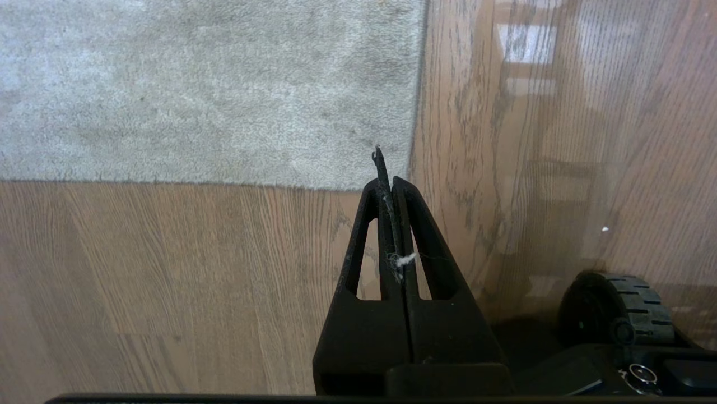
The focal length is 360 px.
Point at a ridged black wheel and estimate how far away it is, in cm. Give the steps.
Location: (608, 299)
Edge pixels: (560, 308), (665, 308)
Size in the image = 665 - 560 = 105 px
Actual size ≈ 13.5 cm
Depth = focal length · actual size / size in the image = 360 · 13.5 / 105 = 46.3 cm
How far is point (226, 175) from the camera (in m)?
0.484
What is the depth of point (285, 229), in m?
0.528
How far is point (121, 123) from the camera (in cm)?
46.5
